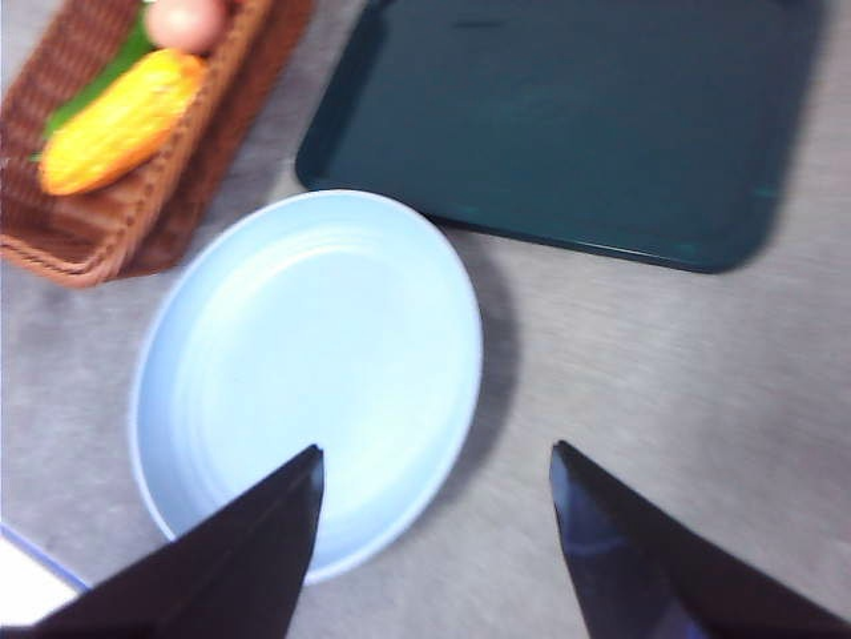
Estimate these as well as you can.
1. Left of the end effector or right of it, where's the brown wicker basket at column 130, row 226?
Left, I think.
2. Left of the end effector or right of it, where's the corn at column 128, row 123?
Left, I think.
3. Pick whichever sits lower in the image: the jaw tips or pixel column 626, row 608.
Pixel column 626, row 608 is lower in the image.
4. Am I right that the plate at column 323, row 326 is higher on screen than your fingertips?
Yes.
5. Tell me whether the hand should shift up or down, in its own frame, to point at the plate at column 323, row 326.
Move the gripper down.
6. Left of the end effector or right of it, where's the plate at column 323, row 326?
Left, I think.
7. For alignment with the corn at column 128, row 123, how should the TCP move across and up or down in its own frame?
Move the gripper 19.8 cm left and 4.8 cm up.
